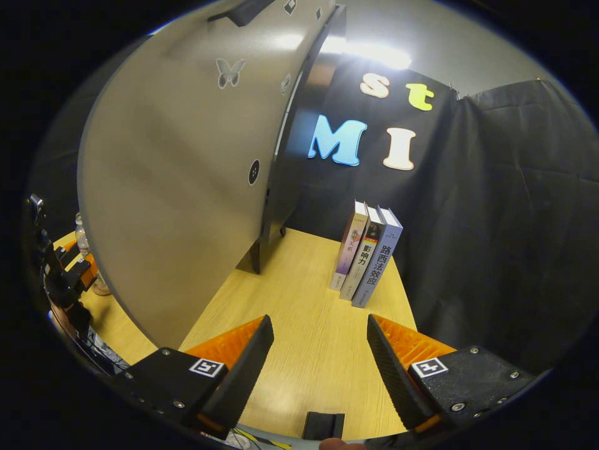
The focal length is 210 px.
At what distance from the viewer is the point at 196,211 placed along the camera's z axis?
18.2 centimetres

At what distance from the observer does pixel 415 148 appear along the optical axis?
2.691ft

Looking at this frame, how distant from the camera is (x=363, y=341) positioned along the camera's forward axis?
34.6cm

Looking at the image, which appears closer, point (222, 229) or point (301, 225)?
point (222, 229)

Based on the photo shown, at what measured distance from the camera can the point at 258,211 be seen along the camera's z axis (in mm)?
382

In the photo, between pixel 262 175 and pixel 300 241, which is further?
pixel 300 241

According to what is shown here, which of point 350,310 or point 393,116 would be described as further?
point 393,116

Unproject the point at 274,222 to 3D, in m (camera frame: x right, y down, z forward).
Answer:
(-0.058, -0.006, 0.456)

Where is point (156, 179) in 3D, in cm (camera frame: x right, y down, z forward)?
(-10.3, -3.7, 11.3)

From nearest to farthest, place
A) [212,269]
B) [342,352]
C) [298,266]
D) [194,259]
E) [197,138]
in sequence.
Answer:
[197,138] → [194,259] → [212,269] → [342,352] → [298,266]

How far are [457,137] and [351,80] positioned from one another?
0.66 meters

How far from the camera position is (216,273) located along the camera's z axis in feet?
0.86

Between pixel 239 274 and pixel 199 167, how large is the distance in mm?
391

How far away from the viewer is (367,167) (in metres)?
0.85

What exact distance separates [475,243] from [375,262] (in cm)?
53.4

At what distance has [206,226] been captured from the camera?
0.21 m

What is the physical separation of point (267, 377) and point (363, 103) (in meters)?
1.21

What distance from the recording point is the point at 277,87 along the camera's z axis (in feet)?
0.77

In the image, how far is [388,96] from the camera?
2.595 ft

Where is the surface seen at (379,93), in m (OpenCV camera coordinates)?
(0.399, -0.813, 0.791)

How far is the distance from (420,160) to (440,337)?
952 millimetres

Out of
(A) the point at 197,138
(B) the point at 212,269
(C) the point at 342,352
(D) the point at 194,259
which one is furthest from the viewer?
(C) the point at 342,352

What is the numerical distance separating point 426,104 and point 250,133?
1163 mm
